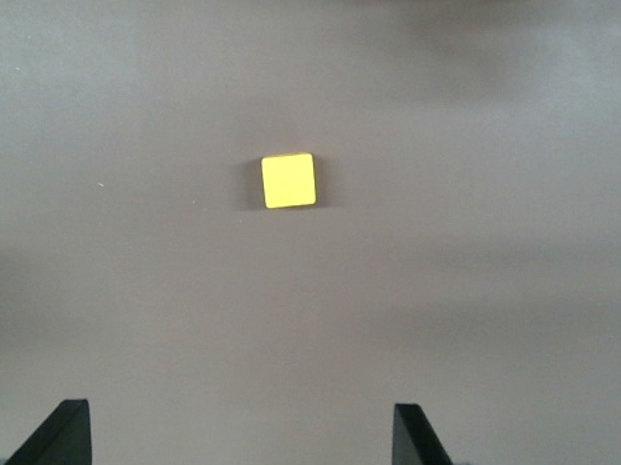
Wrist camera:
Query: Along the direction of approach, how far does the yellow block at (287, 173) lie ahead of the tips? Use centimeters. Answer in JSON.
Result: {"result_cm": 35.3}
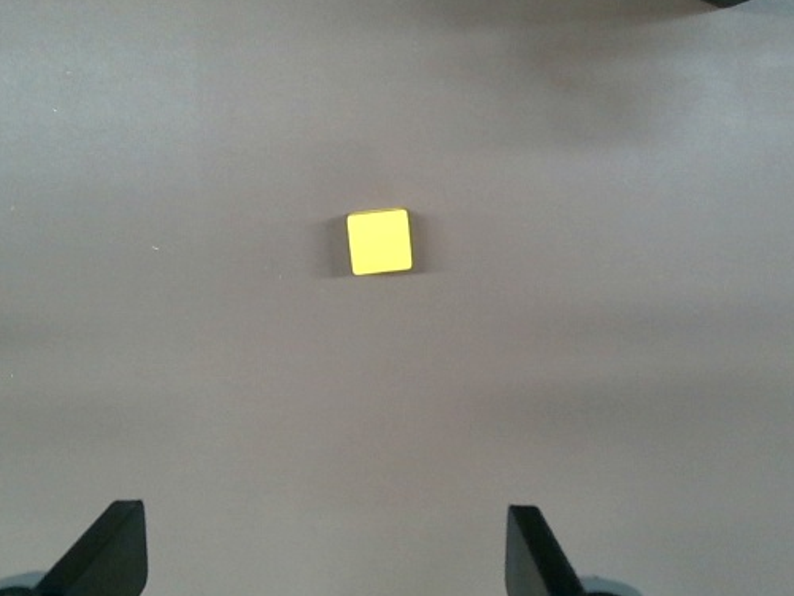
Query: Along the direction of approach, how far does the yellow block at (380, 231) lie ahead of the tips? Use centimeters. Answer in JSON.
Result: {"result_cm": 35.1}
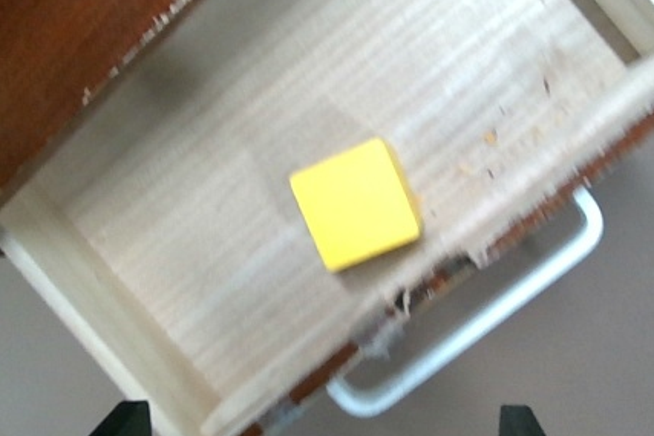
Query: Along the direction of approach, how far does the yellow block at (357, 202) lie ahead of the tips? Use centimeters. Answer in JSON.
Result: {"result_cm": 11.8}
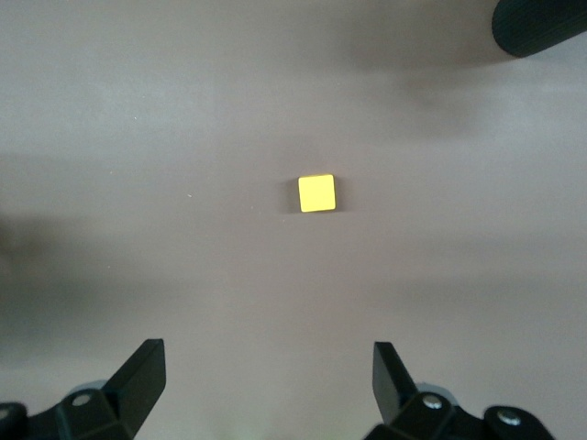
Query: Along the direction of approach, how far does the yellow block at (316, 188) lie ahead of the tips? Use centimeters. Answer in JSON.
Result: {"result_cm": 35.4}
